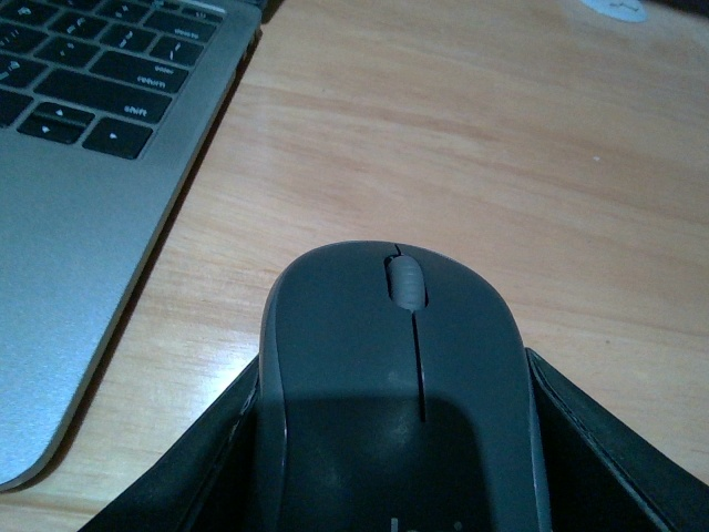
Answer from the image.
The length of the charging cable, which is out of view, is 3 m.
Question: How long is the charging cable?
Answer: 3 m

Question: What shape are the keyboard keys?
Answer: Most of the keys are rectangular with rounded corners.

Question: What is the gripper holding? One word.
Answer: Mouse

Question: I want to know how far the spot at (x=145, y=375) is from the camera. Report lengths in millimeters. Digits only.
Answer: 111

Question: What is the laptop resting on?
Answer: The laptop is on a light wooden surface.

